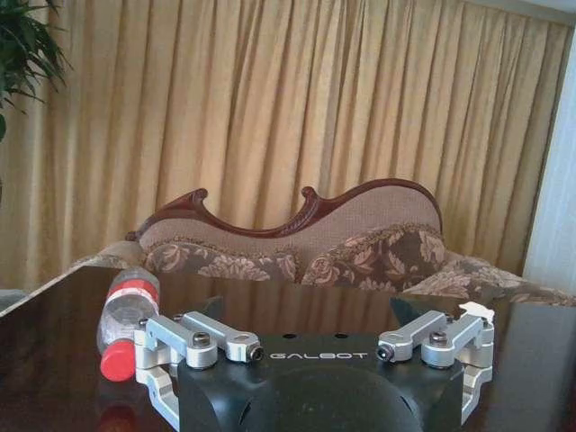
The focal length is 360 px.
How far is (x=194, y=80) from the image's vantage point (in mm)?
2223

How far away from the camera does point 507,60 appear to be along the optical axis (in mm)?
2529

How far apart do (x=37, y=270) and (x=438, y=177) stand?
8.990 ft

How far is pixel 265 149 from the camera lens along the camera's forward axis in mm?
2331

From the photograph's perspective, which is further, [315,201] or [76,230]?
[76,230]

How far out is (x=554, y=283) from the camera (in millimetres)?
2058

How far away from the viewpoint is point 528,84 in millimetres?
2582

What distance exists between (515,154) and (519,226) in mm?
557

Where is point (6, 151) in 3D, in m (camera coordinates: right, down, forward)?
(-1.679, -0.410, 2.086)

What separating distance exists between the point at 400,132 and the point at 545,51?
124.1 centimetres

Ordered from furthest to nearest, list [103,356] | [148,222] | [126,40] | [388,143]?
[388,143] → [126,40] → [148,222] → [103,356]

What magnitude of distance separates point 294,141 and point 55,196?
5.032ft

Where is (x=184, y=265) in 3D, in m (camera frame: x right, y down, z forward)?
(-0.450, 0.191, 1.522)

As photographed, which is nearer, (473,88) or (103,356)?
(103,356)

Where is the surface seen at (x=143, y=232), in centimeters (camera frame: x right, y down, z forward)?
(-71.6, 5.9, 173.4)

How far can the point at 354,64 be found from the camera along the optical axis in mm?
2375

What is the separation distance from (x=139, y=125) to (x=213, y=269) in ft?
3.899

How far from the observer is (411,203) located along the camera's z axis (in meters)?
1.933

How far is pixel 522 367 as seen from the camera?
47.8 centimetres

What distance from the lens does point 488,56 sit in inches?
99.42

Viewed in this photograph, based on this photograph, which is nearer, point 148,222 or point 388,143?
point 148,222

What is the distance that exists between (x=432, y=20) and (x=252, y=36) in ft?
4.095

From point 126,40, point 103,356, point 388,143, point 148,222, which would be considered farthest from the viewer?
point 388,143
